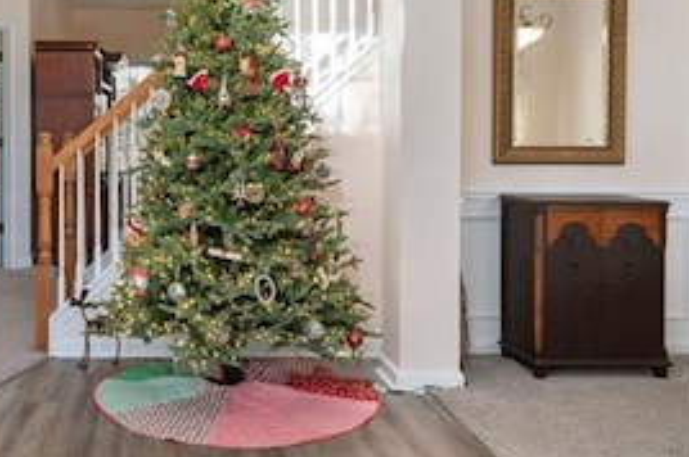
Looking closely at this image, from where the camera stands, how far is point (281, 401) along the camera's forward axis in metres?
3.64

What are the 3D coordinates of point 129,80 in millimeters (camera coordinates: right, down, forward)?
(-2092, -1438, 7395)

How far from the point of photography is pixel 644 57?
4759 mm

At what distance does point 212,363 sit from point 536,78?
2.39m

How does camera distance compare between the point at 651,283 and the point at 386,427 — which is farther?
the point at 651,283

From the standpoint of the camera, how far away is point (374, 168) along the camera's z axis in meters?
4.25

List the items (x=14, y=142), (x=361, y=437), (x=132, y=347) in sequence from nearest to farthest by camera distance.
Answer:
(x=361, y=437) < (x=132, y=347) < (x=14, y=142)

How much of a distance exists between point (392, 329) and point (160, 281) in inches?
45.9

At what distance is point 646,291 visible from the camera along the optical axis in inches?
172

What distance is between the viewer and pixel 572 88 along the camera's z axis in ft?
15.4

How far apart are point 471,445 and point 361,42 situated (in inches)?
79.9

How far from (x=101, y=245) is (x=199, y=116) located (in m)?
1.56

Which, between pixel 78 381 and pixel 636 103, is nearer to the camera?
pixel 78 381

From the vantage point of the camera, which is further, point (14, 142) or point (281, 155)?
point (14, 142)

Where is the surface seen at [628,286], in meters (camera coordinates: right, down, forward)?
(1.33, 0.26, 4.34)

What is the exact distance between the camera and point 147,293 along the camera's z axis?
3.58 metres

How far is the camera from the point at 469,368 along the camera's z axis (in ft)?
14.3

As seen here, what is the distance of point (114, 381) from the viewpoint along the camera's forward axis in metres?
3.74

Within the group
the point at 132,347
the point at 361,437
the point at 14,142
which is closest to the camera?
the point at 361,437

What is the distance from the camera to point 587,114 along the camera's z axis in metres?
4.74

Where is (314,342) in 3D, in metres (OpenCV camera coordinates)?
(-0.16, 0.50, 3.66)

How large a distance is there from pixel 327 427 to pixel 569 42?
8.48 ft

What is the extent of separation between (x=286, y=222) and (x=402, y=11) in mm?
1129
